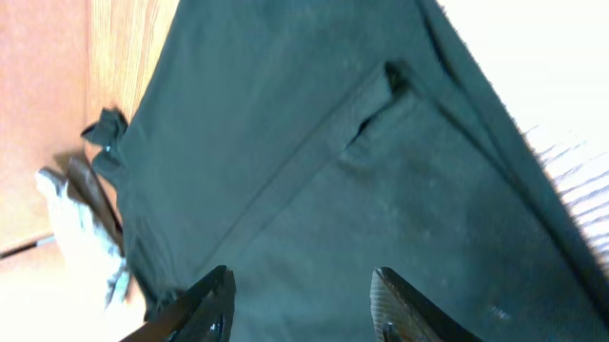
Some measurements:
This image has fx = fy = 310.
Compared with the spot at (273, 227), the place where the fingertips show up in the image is lower.
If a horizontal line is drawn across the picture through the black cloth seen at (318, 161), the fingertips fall below it.
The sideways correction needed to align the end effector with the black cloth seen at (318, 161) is 10 mm to the right.
